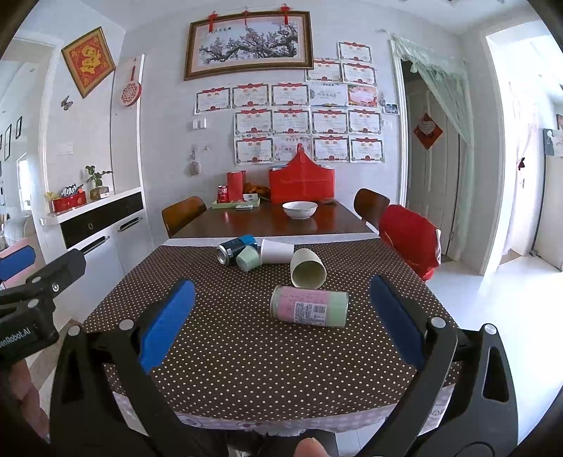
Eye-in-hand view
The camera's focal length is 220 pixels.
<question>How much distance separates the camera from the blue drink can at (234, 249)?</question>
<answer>About 606 millimeters</answer>
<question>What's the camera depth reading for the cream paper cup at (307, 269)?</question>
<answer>About 534 millimeters</answer>
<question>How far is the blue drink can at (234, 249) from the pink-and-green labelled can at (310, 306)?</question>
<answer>About 320 millimeters</answer>
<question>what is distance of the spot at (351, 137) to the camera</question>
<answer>About 1491 millimeters</answer>
